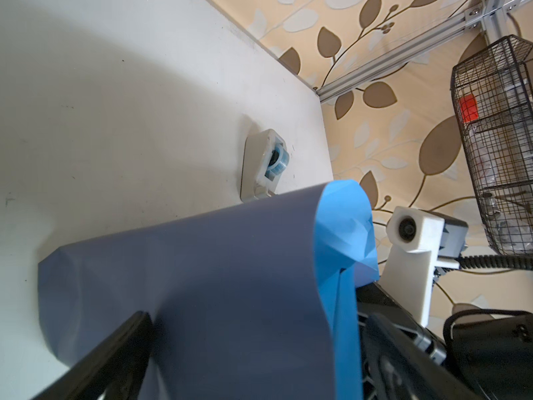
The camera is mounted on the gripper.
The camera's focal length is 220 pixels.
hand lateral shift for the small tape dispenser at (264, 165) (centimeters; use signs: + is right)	1.0
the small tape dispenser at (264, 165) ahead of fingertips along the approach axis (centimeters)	27.0
